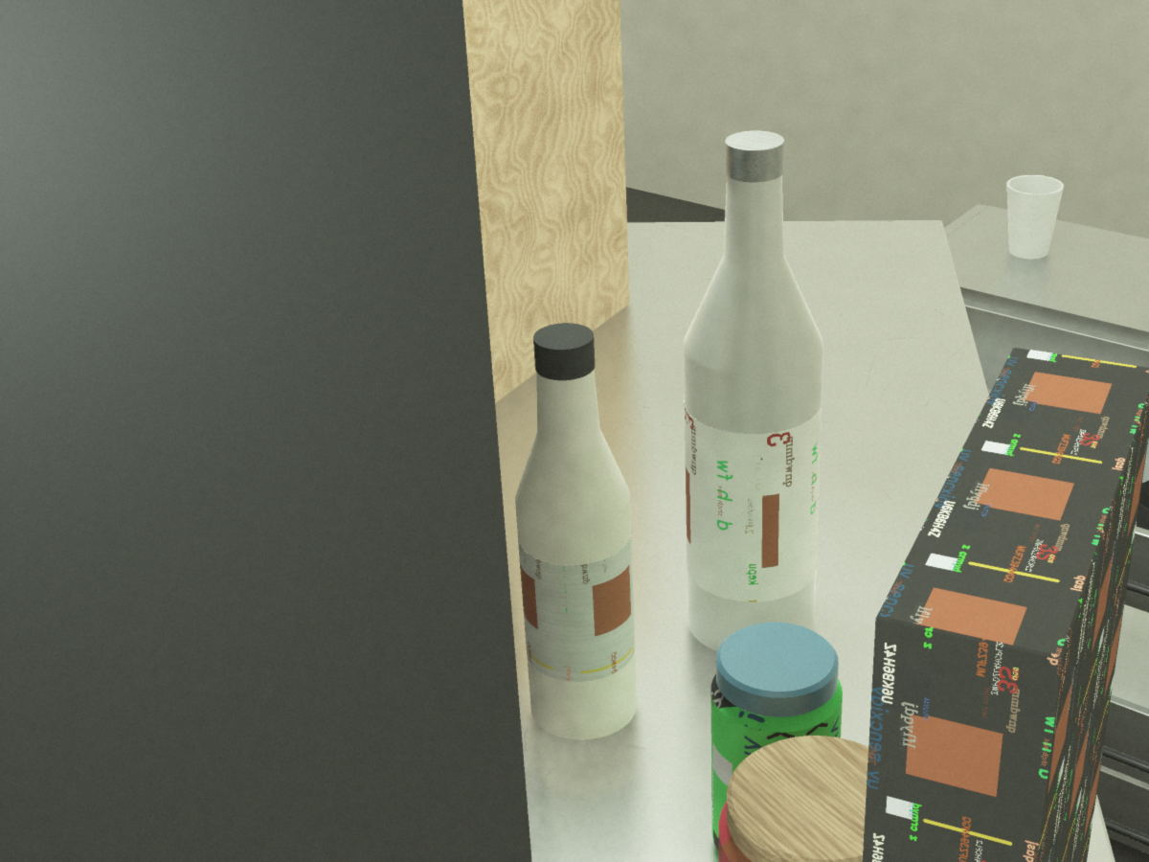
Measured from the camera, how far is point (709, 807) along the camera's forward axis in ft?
2.74

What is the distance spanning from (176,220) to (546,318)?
0.84 meters

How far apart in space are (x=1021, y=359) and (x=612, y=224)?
0.72 meters

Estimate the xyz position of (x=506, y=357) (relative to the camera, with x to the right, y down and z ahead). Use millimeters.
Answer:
(-52, -56, 1229)

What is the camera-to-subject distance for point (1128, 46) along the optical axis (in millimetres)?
3024

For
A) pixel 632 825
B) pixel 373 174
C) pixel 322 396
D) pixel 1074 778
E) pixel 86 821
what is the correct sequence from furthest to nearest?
1. pixel 632 825
2. pixel 1074 778
3. pixel 86 821
4. pixel 322 396
5. pixel 373 174

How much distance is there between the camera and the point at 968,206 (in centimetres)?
337.3

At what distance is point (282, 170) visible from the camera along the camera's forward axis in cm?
42.7

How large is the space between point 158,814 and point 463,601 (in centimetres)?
12.9

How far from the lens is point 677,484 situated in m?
1.11

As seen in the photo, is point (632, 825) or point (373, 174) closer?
point (373, 174)

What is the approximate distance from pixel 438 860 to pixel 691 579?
41.7 centimetres

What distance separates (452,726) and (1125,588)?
0.30 m

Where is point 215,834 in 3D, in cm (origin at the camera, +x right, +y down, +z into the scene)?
(-11.9, 13.4, 53.5)

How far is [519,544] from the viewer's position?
2.786ft

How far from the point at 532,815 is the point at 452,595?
37.0cm

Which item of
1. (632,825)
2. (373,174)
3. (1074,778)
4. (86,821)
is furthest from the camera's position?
(632,825)

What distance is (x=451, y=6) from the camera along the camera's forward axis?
409mm

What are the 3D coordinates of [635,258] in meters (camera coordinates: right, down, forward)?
(0.055, -0.156, 1.460)

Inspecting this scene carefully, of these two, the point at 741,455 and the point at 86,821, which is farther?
the point at 741,455

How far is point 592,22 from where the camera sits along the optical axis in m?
1.22

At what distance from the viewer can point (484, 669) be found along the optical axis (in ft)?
1.68

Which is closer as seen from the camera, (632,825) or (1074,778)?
(1074,778)
